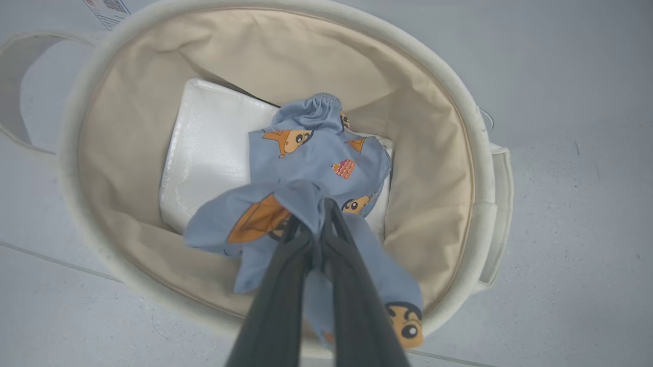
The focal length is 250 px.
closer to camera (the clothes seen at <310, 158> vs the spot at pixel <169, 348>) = clothes seen at <310, 158>
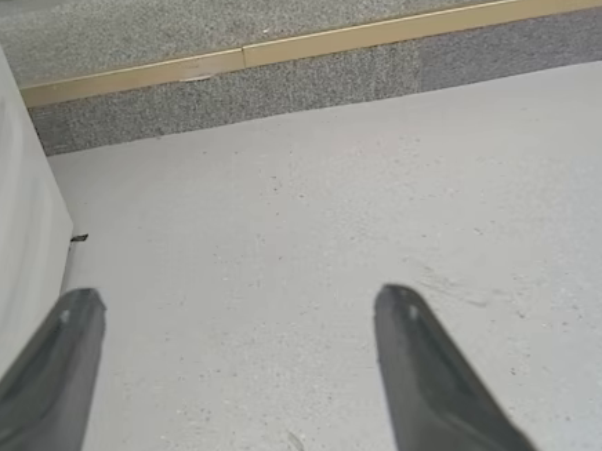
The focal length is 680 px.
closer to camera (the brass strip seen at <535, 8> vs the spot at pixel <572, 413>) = spot at pixel <572, 413>
